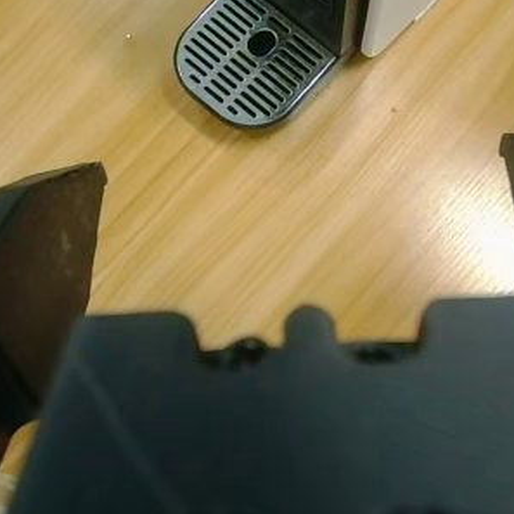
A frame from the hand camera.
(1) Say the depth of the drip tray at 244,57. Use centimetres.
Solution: Estimated at 31.1 centimetres.
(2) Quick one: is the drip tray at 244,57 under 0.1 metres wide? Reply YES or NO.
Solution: YES
